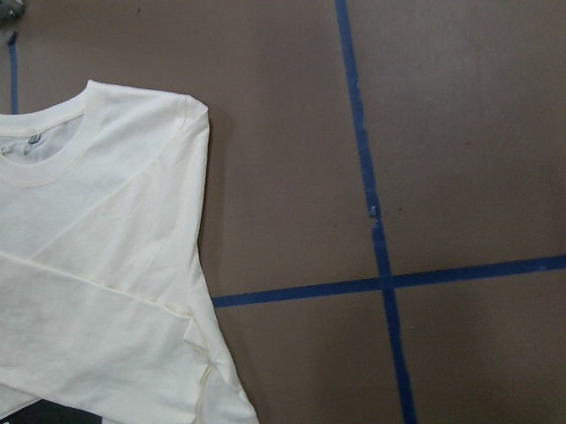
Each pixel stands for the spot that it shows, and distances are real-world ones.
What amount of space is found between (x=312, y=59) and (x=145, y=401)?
1.160 feet

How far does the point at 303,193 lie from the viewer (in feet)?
1.18

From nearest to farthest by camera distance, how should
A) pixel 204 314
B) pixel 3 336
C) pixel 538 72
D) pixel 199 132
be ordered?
pixel 538 72 < pixel 204 314 < pixel 199 132 < pixel 3 336

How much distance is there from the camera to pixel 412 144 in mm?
336

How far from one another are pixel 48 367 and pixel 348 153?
376 millimetres

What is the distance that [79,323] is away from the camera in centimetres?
41.8

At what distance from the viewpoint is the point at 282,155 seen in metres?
0.37

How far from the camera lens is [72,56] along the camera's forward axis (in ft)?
1.54

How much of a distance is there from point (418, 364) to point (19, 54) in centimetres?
55.7

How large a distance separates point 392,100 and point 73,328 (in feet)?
1.25

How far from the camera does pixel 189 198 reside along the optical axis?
39.1 cm

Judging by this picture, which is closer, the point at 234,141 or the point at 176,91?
the point at 234,141

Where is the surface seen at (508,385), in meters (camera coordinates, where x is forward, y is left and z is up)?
(0.295, -0.163, -0.127)

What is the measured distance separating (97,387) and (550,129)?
0.46 metres

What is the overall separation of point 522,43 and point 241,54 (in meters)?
0.24

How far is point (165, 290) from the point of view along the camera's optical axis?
38.8cm

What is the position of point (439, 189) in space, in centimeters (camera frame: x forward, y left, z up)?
(32.5, -12.3, 1.7)

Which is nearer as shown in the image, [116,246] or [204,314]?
[204,314]

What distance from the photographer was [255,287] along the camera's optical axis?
36.6cm

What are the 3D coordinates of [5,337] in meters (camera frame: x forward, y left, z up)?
(0.450, 0.308, -0.141)

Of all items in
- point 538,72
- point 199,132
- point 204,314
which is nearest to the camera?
point 538,72

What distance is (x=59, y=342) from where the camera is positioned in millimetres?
424
